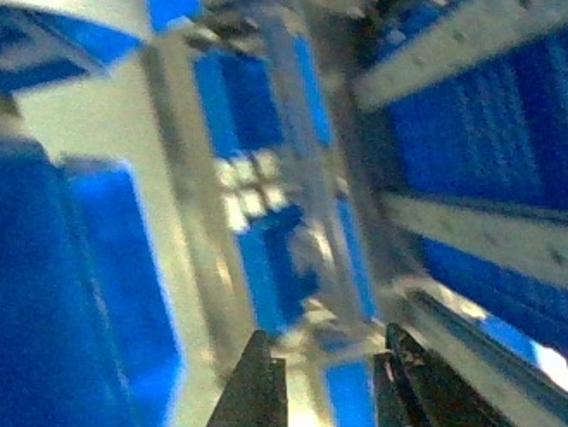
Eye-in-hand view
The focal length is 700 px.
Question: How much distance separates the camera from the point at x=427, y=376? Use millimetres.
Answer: 86

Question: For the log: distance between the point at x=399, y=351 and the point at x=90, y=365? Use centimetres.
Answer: 54.9

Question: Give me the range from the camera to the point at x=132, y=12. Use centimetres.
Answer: 59.7

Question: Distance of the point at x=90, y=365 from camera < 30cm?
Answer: No

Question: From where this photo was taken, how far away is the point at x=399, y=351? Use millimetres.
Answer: 91

